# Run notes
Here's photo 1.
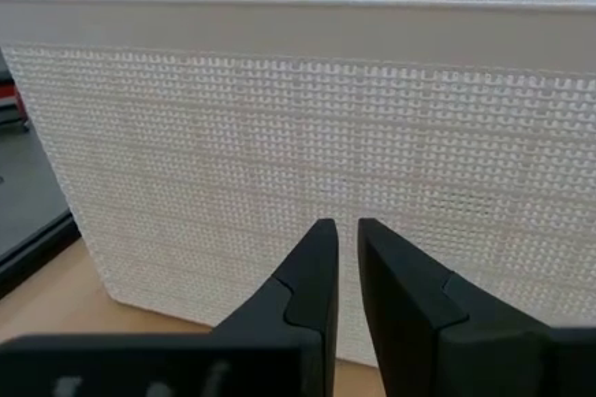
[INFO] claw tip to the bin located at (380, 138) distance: 8.1 centimeters
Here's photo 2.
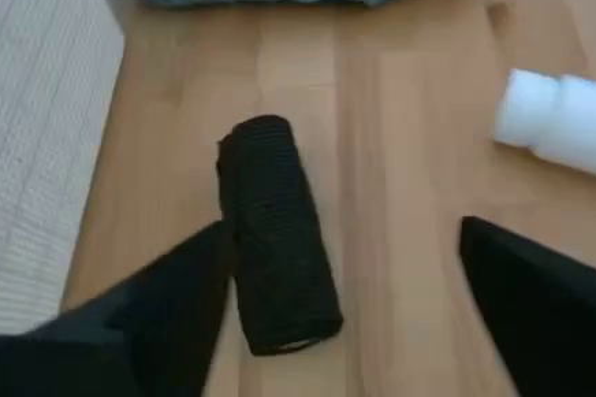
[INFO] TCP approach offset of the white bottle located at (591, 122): 7.9 centimeters
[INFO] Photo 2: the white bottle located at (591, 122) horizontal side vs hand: Right
